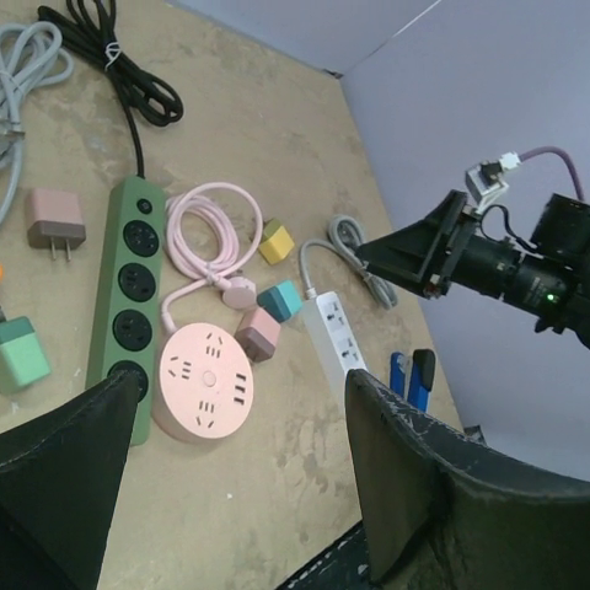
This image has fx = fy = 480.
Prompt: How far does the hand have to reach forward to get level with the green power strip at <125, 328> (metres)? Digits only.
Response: 0.169

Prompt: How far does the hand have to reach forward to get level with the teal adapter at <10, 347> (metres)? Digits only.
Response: 0.110

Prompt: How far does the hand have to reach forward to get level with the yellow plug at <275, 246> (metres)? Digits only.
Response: 0.358

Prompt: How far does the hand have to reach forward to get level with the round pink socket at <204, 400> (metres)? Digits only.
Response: 0.142

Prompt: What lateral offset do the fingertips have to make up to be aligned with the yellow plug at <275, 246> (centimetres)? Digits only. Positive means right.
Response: +2.2

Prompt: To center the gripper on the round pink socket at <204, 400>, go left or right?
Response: left

